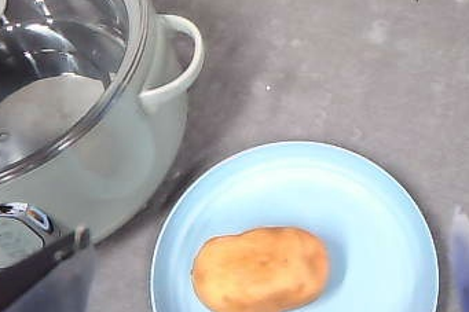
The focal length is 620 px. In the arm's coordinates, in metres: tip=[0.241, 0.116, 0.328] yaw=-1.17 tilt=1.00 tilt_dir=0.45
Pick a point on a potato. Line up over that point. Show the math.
Potato: at (262, 271)
Going straight down, the gripper lands: below the picture
Offset right in the picture ≈ -0.025 m
Offset up in the picture ≈ 0.101 m
Picture right, in the arm's axes = (cos(yaw), sin(yaw)) = (cos(-1.17), sin(-1.17)) = (0.390, -0.921)
Picture up, in the arm's axes = (-sin(yaw), cos(yaw)) = (0.921, 0.390)
Move = offset right × picture right + offset up × picture up = -0.025 × (0.390, -0.921) + 0.101 × (0.921, 0.390) = (0.083, 0.062) m
Goal = tip + move = (0.241, 0.116) + (0.083, 0.062) = (0.324, 0.178) m
Length of the move = √(0.083² + 0.062²) = 0.104 m
Lined up already (within 0.02 m)? 0.104 ≥ 0.02, so no
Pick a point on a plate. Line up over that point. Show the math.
Plate: at (376, 224)
Going straight down, the gripper lands: below the picture
Offset right in the picture ≈ 0.057 m
Offset up in the picture ≈ 0.154 m
Picture right, in the arm's axes = (cos(yaw), sin(yaw)) = (cos(-1.17), sin(-1.17)) = (0.390, -0.921)
Picture up, in the arm's axes = (-sin(yaw), cos(yaw)) = (0.921, 0.390)
Move = offset right × picture right + offset up × picture up = 0.057 × (0.390, -0.921) + 0.154 × (0.921, 0.390) = (0.164, 0.008) m
Goal = tip + move = (0.241, 0.116) + (0.164, 0.008) = (0.405, 0.124) m
Length of the move = √(0.164² + 0.008²) = 0.164 m
Lined up already (within 0.02 m)? 0.164 ≥ 0.02, so no
